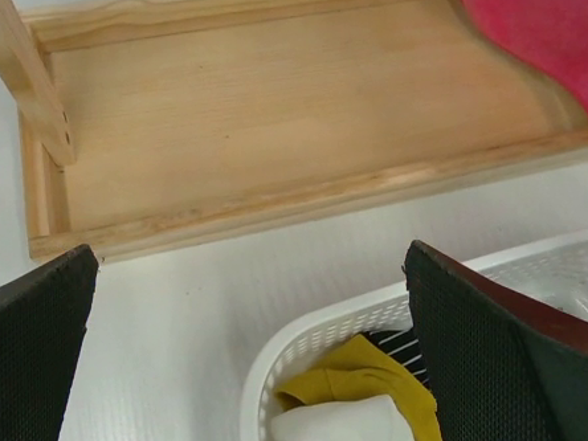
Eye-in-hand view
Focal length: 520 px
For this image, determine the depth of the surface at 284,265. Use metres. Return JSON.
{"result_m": 0.448}

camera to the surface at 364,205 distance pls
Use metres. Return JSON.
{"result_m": 0.463}

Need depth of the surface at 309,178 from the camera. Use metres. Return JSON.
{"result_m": 0.474}

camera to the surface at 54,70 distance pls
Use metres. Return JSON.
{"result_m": 0.471}

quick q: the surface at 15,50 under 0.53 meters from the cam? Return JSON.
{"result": true}

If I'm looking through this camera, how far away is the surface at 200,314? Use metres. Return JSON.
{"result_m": 0.423}

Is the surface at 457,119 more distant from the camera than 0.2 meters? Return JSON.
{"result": true}

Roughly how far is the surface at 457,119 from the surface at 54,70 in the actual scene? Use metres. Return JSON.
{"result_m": 0.394}

